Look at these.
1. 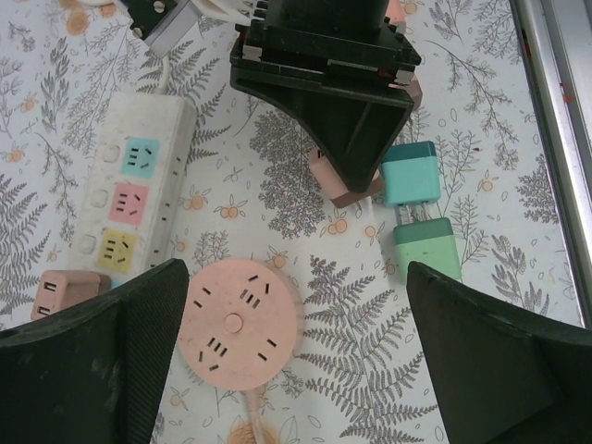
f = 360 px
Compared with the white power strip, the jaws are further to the right in the image.
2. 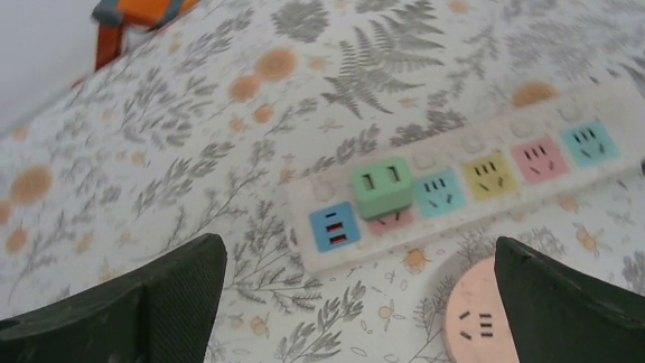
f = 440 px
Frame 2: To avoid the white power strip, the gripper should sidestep left.
